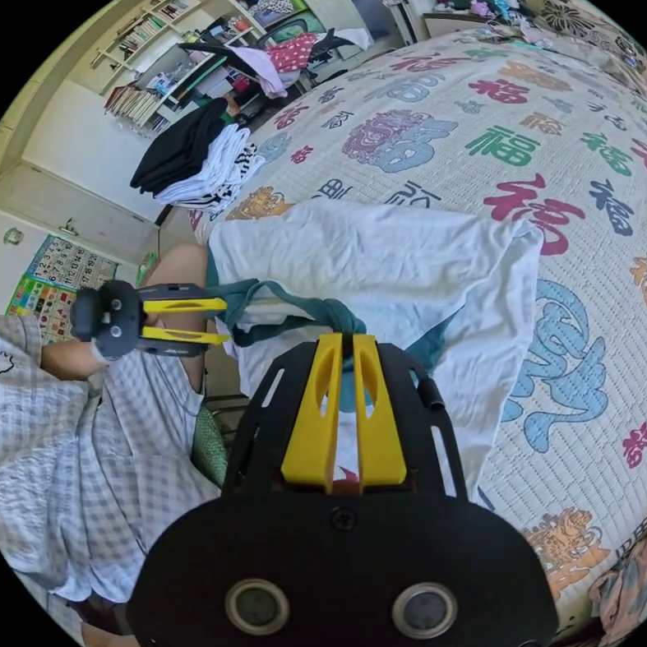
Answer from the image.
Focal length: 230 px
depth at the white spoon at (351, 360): No white spoon visible
t-shirt pixel: (380, 261)
measured depth of the spot at pixel (416, 197): 247 millimeters
range to the spot at pixel (513, 289): 171 millimeters
